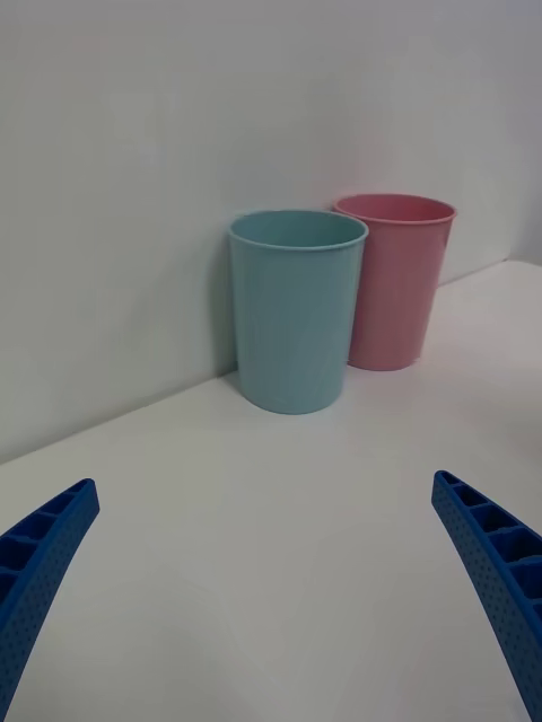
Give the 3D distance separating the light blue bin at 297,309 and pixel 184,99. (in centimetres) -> 25.1 cm
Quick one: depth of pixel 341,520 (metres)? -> 0.430 m
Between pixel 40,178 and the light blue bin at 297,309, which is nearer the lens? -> pixel 40,178
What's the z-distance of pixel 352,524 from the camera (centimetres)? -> 42.5 cm
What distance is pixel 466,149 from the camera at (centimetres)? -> 78.2 cm
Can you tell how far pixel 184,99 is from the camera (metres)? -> 0.463 m
